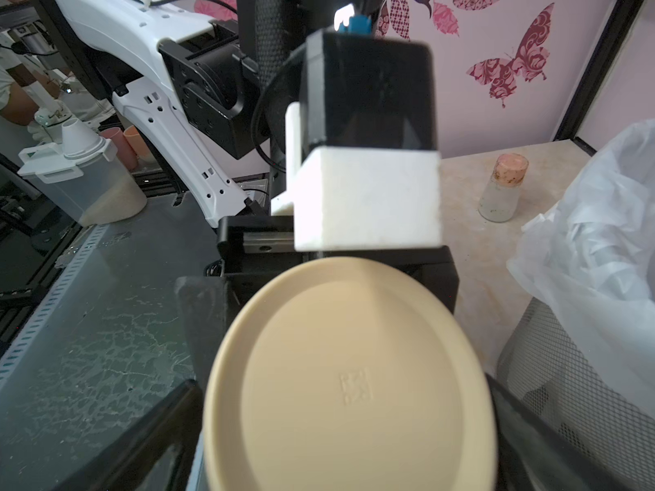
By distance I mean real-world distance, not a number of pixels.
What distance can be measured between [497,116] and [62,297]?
3.416 feet

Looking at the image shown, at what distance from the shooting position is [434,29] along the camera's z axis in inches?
21.01

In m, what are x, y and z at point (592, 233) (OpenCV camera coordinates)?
(0.153, -0.007, 0.153)

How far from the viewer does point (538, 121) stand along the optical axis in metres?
0.67

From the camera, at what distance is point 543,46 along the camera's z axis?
0.55 m

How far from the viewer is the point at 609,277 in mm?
139

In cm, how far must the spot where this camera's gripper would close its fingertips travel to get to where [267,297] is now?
4.3

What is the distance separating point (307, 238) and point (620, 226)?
197 millimetres

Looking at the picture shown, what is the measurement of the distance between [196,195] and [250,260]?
327 millimetres

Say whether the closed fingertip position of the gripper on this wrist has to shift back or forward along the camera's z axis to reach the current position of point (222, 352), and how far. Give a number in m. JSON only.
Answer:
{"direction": "back", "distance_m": 0.023}

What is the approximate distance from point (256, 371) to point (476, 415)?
5.9cm

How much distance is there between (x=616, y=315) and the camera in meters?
0.13

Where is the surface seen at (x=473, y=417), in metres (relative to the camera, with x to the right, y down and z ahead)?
(0.039, 0.042, 0.073)

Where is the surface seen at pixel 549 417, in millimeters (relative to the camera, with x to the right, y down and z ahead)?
(212, 152, 260)

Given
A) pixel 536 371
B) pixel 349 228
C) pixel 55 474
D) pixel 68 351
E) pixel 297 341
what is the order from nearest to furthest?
pixel 349 228 → pixel 297 341 → pixel 536 371 → pixel 55 474 → pixel 68 351

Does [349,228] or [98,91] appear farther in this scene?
[98,91]

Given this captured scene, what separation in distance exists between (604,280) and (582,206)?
4.8 centimetres

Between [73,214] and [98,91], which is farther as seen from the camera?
[73,214]

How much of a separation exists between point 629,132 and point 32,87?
1428 millimetres

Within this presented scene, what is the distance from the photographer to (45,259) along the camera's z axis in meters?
0.66

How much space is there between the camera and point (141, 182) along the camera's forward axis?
82.0cm

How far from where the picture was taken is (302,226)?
67 millimetres

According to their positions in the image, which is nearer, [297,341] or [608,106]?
[297,341]

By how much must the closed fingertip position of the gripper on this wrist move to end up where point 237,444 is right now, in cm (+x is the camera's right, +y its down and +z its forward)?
(-2.5, -0.4, -3.0)

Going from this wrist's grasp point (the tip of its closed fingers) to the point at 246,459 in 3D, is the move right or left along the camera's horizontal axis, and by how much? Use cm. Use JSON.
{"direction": "left", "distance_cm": 2.2}

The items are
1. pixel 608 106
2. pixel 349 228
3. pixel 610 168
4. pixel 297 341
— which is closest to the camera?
pixel 349 228

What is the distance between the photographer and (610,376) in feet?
0.48
